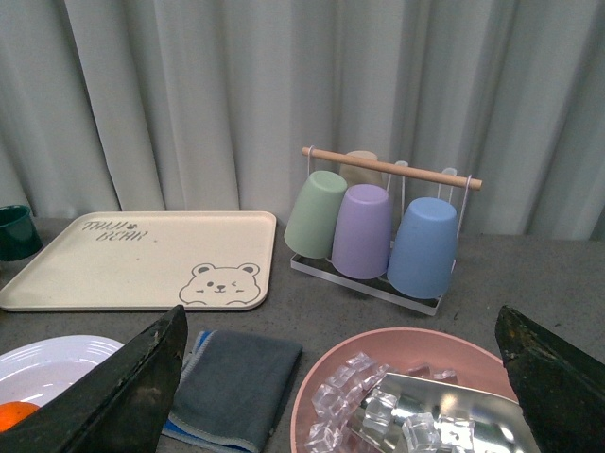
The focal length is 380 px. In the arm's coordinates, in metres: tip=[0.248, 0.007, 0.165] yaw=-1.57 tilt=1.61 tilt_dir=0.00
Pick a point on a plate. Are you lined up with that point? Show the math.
Plate: pixel (39, 370)
Where the gripper would land if it went straight down: below the image
Offset right in the image ≈ -0.297 m
Offset up in the image ≈ 0.203 m
Image right, in the arm's axes = (cos(yaw), sin(yaw)) = (cos(-1.57), sin(-1.57)) = (0.001, -1.000)
Image up, in the arm's axes = (-sin(yaw), cos(yaw)) = (1.000, 0.001)
Move = offset right × image right + offset up × image up = -0.297 × (0.001, -1.000) + 0.203 × (1.000, 0.001) = (0.203, 0.297) m
New position = tip + move = (0.248, 0.007) + (0.203, 0.297) = (0.451, 0.304) m
Distance to move = √(0.203² + 0.297²) = 0.360 m
Lined up (within 0.02 m)? 0.360 ≥ 0.02, so no
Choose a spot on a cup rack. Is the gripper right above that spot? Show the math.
Cup rack: pixel (379, 288)
Where the gripper would land if it went straight down: below the image
Offset right in the image ≈ 0.089 m
Offset up in the image ≈ 0.346 m
Image right, in the arm's axes = (cos(yaw), sin(yaw)) = (cos(-1.57), sin(-1.57)) = (0.001, -1.000)
Image up, in the arm's axes = (-sin(yaw), cos(yaw)) = (1.000, 0.001)
Move = offset right × image right + offset up × image up = 0.089 × (0.001, -1.000) + 0.346 × (1.000, 0.001) = (0.346, -0.089) m
New position = tip + move = (0.248, 0.007) + (0.346, -0.089) = (0.594, -0.082) m
Distance to move = √(0.346² + (-0.089)²) = 0.357 m
Lined up (within 0.02 m)? 0.357 ≥ 0.02, so no
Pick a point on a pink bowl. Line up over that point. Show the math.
Pink bowl: pixel (404, 348)
Where the gripper would land if it went straight down: below the image
Offset right in the image ≈ 0.079 m
Offset up in the image ≈ 0.178 m
Image right, in the arm's axes = (cos(yaw), sin(yaw)) = (cos(-1.57), sin(-1.57)) = (0.001, -1.000)
Image up, in the arm's axes = (-sin(yaw), cos(yaw)) = (1.000, 0.001)
Move = offset right × image right + offset up × image up = 0.079 × (0.001, -1.000) + 0.178 × (1.000, 0.001) = (0.178, -0.079) m
New position = tip + move = (0.248, 0.007) + (0.178, -0.079) = (0.426, -0.072) m
Distance to move = √(0.178² + (-0.079)²) = 0.195 m
Lined up to begin with (within 0.02 m)? 0.195 ≥ 0.02, so no
